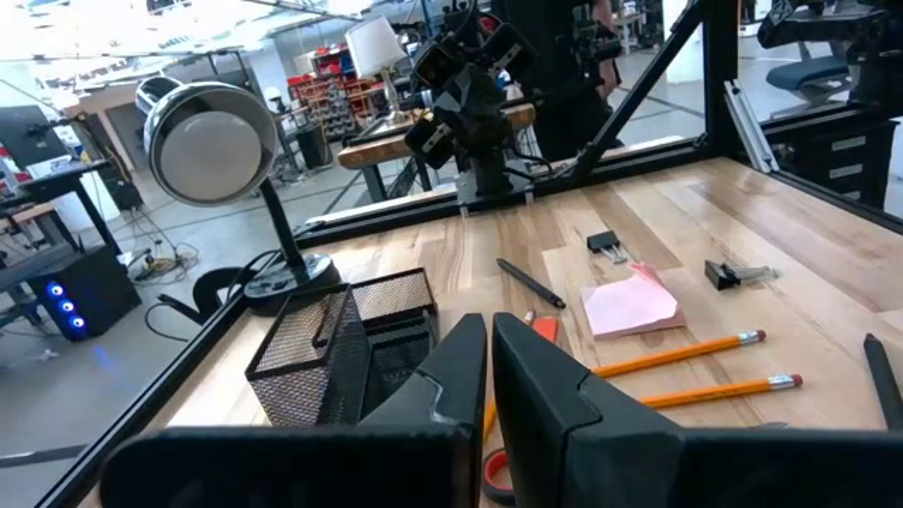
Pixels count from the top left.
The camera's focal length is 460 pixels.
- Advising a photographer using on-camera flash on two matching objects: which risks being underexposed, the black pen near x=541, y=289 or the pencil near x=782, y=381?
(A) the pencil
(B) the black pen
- (B)
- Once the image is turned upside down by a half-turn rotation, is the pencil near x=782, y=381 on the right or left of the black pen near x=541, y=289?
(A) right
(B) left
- (B)
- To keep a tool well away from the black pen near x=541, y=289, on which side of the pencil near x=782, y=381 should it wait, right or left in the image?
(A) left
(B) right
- (B)
